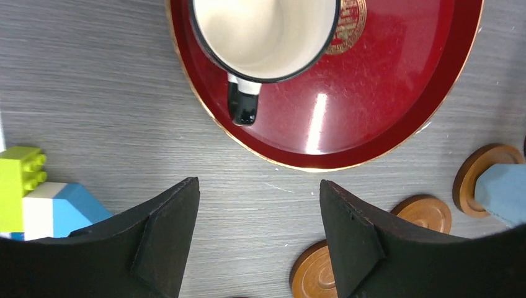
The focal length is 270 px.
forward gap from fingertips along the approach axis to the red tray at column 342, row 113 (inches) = 5.3
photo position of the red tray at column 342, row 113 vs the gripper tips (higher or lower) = higher
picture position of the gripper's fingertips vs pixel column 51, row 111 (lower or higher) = lower
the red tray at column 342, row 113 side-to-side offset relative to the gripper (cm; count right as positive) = +8.9
